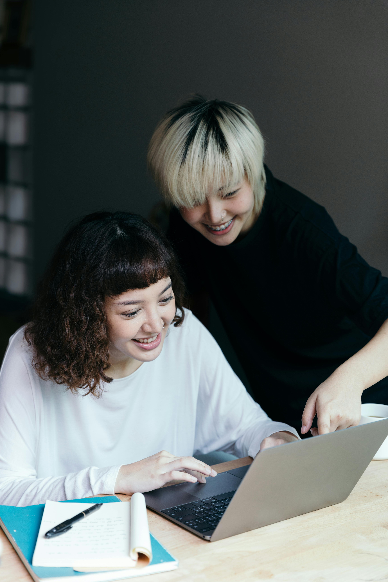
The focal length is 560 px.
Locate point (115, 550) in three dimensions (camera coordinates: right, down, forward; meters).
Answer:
(-0.11, 0.38, 0.81)

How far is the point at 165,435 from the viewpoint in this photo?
4.76ft

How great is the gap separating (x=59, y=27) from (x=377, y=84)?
6.43ft

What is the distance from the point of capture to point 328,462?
0.91 meters

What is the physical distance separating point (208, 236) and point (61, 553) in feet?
2.81

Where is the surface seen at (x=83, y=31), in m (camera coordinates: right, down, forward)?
(-0.62, -1.44, 3.09)

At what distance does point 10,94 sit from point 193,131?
233 cm

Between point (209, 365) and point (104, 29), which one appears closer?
point (209, 365)

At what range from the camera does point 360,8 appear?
2.03 metres

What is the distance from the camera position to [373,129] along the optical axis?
6.79 feet

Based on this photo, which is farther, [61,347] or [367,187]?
[367,187]

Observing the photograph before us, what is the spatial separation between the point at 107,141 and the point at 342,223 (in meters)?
1.53

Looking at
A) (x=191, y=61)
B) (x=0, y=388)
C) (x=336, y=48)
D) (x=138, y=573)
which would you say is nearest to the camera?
(x=138, y=573)

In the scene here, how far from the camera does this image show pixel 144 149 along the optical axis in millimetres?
2979

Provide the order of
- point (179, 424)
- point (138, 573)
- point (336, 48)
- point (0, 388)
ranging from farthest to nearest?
point (336, 48), point (179, 424), point (0, 388), point (138, 573)

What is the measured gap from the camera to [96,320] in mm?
1198

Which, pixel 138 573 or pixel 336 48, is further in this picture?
pixel 336 48

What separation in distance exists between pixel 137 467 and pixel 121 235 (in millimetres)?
487

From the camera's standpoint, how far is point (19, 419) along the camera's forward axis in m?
1.20

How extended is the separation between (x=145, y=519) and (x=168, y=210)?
1470 millimetres

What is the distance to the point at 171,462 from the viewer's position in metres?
1.04

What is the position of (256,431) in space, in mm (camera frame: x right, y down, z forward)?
(153, 343, 1354)

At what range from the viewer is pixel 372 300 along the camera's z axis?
51.3 inches
